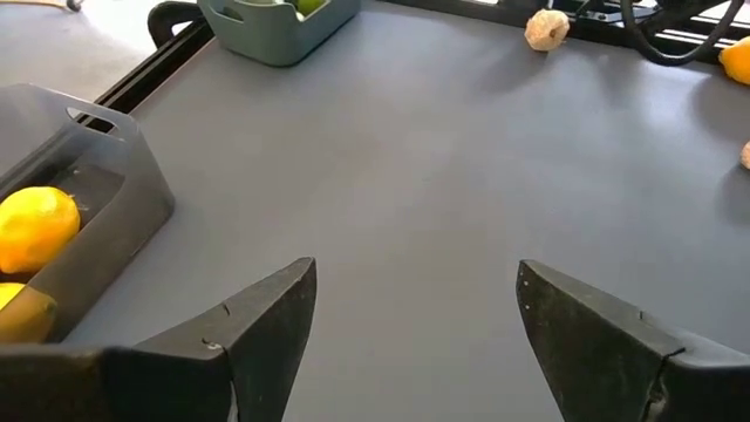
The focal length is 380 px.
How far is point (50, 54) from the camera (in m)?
1.85
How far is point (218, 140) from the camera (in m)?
0.38
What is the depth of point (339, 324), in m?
0.27
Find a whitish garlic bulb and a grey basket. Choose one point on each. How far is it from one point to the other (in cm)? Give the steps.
Whitish garlic bulb: pixel (547, 25), depth ~ 42.0 cm
Grey basket: pixel (261, 31), depth ~ 39.2 cm
Offset across the image ~ 31.1 cm
Depth offset = 42.0 - 39.2 = 2.8 cm
Straight-line distance = sqrt(offset across the image**2 + depth offset**2) = sqrt(31.1**2 + 2.8**2) = 31.2 cm
